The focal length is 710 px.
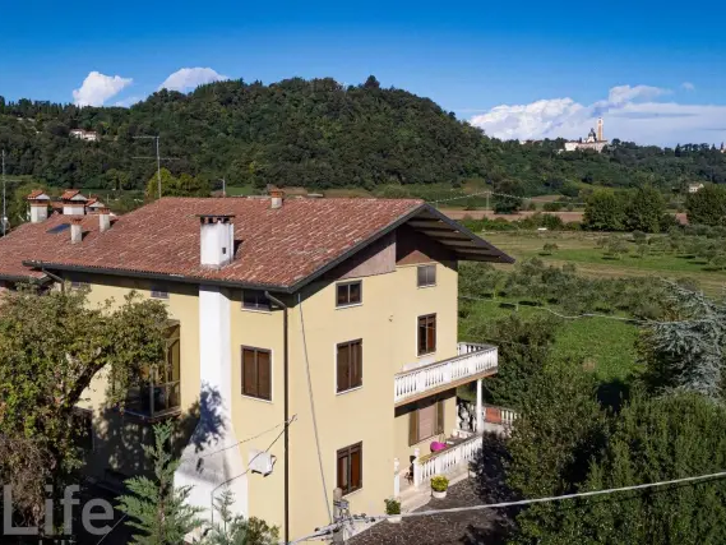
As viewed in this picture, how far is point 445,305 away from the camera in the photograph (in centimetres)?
2147

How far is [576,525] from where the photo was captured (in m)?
12.5

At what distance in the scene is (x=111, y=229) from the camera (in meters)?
21.6

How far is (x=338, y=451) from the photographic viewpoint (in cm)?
1686

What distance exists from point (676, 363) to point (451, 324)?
21.4 ft

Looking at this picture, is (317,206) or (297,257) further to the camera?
(317,206)

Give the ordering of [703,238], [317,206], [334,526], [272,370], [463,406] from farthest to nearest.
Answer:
[703,238], [463,406], [317,206], [272,370], [334,526]

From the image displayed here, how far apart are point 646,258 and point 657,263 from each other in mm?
3625

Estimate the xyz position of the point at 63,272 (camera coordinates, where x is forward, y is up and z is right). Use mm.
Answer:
(20414, -1, -8689)

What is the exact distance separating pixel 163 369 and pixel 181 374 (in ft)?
3.93

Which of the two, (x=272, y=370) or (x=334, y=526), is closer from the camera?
(x=334, y=526)

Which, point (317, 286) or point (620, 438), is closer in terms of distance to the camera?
point (620, 438)

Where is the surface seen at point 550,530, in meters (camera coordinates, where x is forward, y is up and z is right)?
(13.18, -4.80, 3.49)

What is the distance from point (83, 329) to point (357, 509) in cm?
839

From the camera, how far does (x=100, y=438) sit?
19.7m

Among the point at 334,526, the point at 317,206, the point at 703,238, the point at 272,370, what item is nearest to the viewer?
the point at 334,526

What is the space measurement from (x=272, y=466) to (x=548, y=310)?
103ft

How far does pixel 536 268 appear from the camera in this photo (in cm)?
5690

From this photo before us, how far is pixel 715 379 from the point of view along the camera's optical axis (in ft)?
54.5

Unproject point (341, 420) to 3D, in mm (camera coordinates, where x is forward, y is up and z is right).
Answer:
(16825, -3526, -518)

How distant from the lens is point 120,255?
18.8 m

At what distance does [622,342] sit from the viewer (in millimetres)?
39531

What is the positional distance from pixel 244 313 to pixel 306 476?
3981mm
